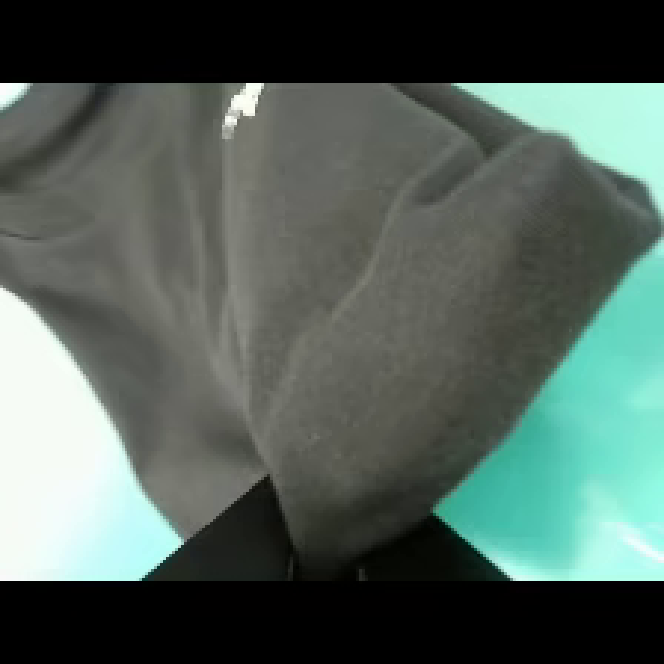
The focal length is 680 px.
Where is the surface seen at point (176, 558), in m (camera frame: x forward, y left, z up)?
(0.110, 0.018, -0.031)

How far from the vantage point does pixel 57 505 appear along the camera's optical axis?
0.362m

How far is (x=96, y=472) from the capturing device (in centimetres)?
34.9

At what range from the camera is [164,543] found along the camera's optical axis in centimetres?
33.0

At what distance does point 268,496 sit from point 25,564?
0.952ft

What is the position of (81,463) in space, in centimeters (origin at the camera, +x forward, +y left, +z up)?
(35.4, 10.8, -5.0)

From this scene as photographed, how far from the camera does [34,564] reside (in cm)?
37.0

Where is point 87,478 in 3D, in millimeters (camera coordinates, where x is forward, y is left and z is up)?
(352, 104, -57)

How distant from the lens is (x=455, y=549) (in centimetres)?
10.9

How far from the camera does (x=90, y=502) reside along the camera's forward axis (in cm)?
35.1

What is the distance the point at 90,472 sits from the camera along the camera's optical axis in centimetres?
35.1

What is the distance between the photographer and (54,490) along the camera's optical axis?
363 mm

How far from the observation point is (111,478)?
1.131 ft
